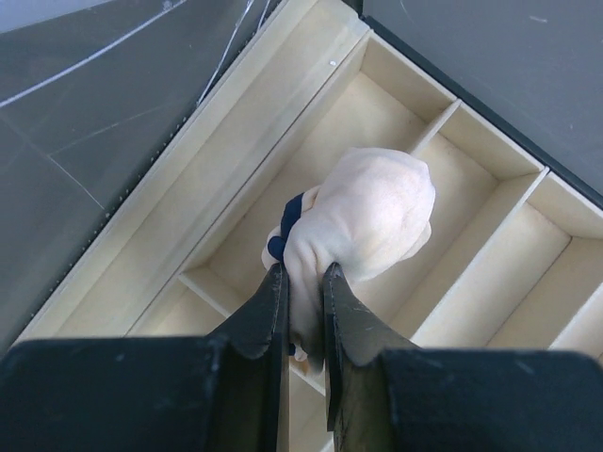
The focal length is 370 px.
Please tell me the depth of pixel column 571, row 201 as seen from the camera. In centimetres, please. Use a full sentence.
Seen from the camera, pixel column 571, row 201 lies at a depth of 19.4 cm.

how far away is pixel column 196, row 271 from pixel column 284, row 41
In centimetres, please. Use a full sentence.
The segment joining pixel column 284, row 41 and pixel column 196, row 271 has a length of 13.3 cm.

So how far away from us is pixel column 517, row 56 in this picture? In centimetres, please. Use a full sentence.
Looking through the camera, pixel column 517, row 56 is about 23.7 cm away.

